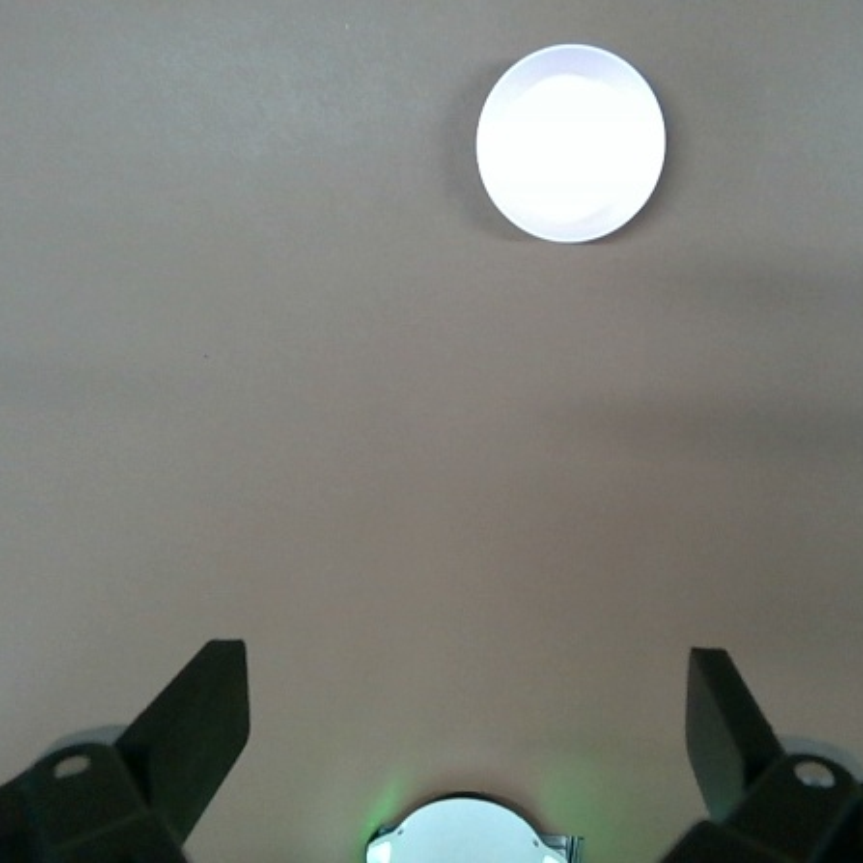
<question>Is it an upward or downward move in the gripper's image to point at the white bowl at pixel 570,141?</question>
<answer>Up</answer>
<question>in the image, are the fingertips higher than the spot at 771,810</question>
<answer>Yes</answer>
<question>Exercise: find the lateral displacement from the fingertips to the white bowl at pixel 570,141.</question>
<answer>Right: 1.9 inches</answer>
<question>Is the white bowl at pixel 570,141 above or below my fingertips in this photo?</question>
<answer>Above</answer>
